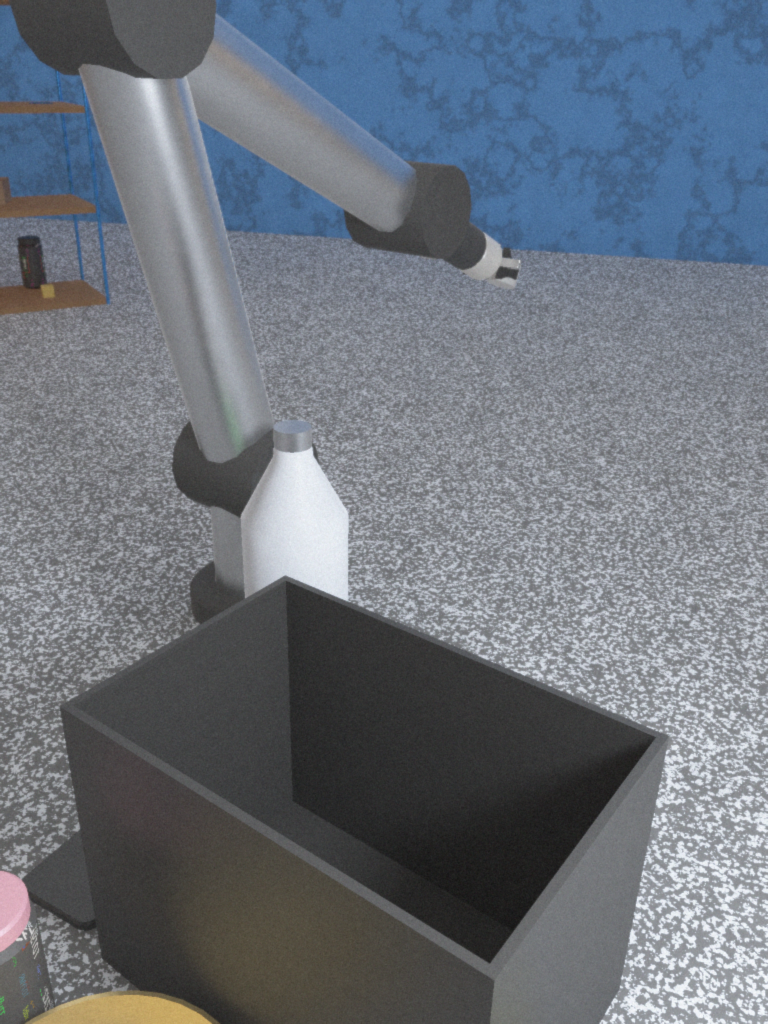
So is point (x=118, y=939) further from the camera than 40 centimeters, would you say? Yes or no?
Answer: Yes
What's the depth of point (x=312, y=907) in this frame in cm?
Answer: Around 45.8 centimeters.
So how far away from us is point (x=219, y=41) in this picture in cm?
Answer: Point (x=219, y=41) sits about 76.1 centimeters away.
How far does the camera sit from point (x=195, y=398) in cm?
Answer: Point (x=195, y=398) sits about 89.5 centimeters away.
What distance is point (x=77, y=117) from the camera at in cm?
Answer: About 333.7 centimeters.
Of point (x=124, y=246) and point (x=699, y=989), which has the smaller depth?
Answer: That would be point (x=699, y=989).
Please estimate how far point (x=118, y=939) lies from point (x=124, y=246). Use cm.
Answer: roughly 279.1 centimeters
